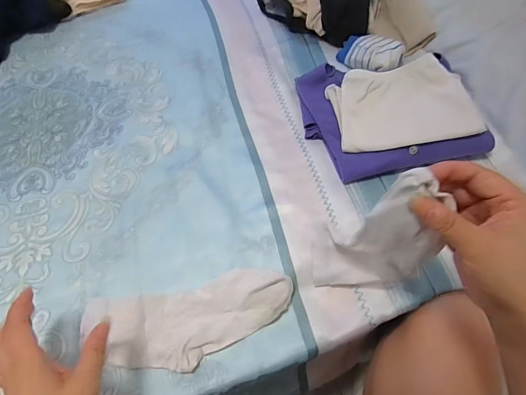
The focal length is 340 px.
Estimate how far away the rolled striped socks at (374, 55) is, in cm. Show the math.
Opposite edges: (337, 52), (402, 60)
Actual size ≈ 11.4 cm
Apparent size = sqrt((402 - 337)^2 + (60 - 52)^2) = 65 px
Distance from the camera = focal length * actual size / apparent size = 340 * 11.4 / 65 = 59.6 cm
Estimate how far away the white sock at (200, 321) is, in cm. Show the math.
Opposite edges: (81, 334), (293, 291)
Actual size ≈ 23.9 cm
Apparent size = sqrt((293 - 81)^2 + (334 - 291)^2) = 216 px
Distance from the camera = focal length * actual size / apparent size = 340 * 23.9 / 216 = 37.6 cm
